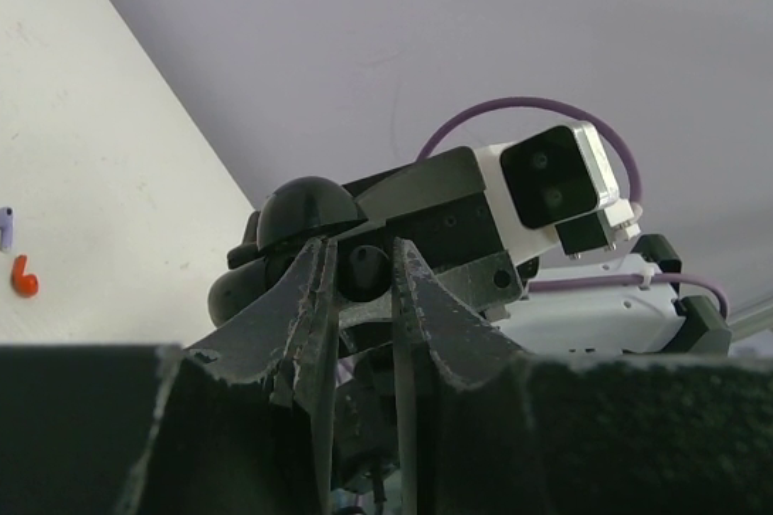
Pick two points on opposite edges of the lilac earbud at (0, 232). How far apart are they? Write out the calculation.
Real size ≈ 3.3 cm
Endpoints: (0, 207), (0, 250)
Size in pixels = 250 − 207 = 43 px
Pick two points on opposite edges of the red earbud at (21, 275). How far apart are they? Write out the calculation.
Real size ≈ 3.1 cm
Endpoints: (14, 259), (31, 297)
Size in pixels = √((31 − 14)² + (297 − 259)²) = 42 px
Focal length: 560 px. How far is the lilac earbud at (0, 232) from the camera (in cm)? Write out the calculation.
Distance from the camera = focal length × real size ÷ size in pixels = 560 × 3.3 ÷ 43 = 43.0 cm
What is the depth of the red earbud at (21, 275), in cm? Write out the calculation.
Distance from the camera = focal length × real size ÷ size in pixels = 560 × 3.1 ÷ 42 = 41.3 cm
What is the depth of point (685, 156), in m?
0.705
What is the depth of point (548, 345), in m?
0.393
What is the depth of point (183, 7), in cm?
74.1
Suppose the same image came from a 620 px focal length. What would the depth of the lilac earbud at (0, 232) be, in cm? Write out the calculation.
Distance from the camera = focal length × real size ÷ size in pixels = 620 × 3.3 ÷ 43 = 47.6 cm
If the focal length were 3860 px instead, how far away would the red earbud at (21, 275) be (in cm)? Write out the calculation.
Distance from the camera = focal length × real size ÷ size in pixels = 3860 × 3.1 ÷ 42 = 284.9 cm
